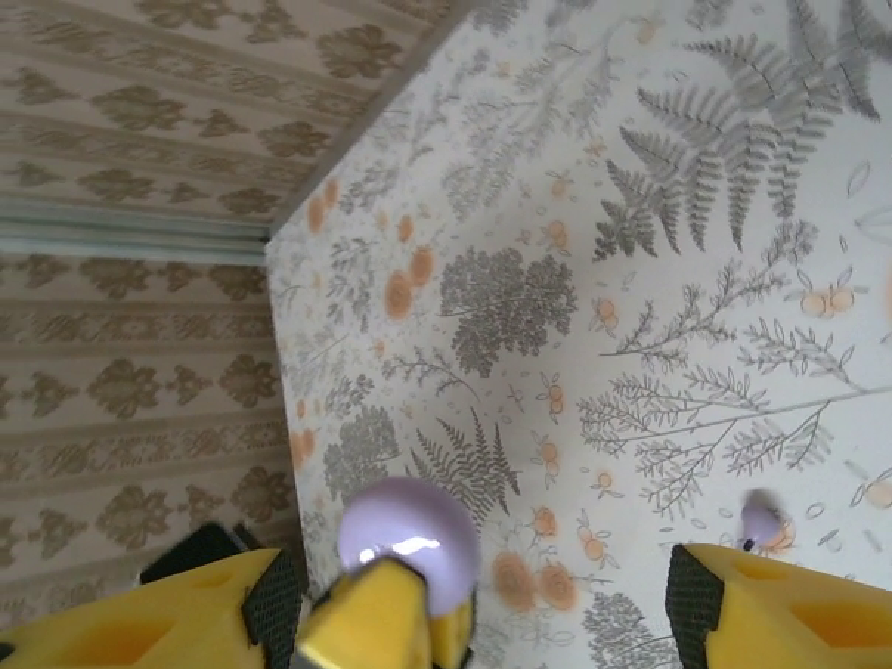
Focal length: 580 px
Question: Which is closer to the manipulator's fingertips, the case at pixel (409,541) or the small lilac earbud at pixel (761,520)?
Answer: The hand is nearer to either the case at pixel (409,541) or the small lilac earbud at pixel (761,520), and that one is the case.

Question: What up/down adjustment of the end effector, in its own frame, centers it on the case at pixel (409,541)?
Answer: The up/down move of the end effector in its own frame that lines it up with the case at pixel (409,541) is 2.2 inches down.

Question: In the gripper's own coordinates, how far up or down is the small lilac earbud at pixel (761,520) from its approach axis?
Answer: The up/down offset of the small lilac earbud at pixel (761,520) from the tool axis, in the gripper's own frame, is 3.8 inches down.

